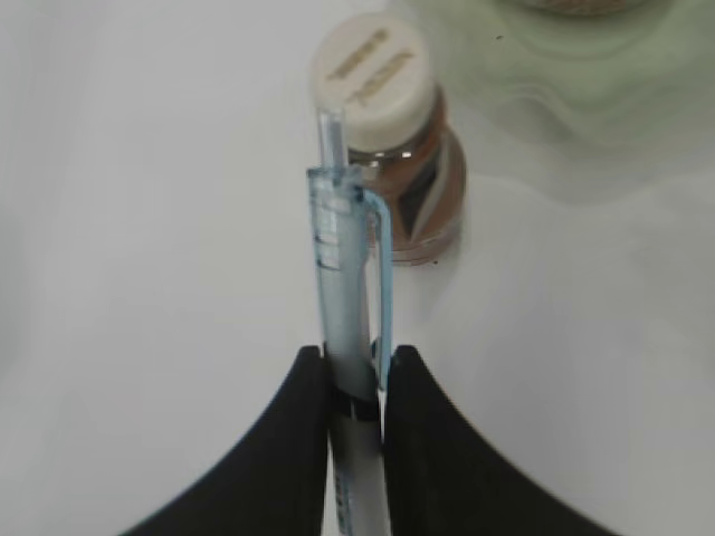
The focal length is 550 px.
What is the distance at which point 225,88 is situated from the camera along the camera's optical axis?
1.052ft

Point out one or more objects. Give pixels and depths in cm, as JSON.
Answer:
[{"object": "pen", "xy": [349, 324], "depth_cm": 10.6}]

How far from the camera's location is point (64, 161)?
33.3 cm

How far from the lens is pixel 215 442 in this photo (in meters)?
0.290

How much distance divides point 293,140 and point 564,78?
14.8cm

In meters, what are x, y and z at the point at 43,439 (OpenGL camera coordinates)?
(-0.177, -0.107, -0.308)

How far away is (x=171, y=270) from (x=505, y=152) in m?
0.195

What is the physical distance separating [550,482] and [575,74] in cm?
20.3

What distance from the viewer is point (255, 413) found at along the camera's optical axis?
11.37 inches

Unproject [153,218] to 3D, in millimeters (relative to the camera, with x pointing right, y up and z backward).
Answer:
(-119, 16, -317)

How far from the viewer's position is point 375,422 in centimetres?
11.3

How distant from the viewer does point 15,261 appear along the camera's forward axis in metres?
0.328

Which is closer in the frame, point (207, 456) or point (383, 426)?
point (383, 426)

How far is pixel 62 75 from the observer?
34.3cm

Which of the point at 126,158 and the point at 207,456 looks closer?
the point at 207,456

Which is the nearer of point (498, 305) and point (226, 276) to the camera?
point (498, 305)

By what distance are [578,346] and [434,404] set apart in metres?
0.202

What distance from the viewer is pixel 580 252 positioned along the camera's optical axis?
0.275 meters
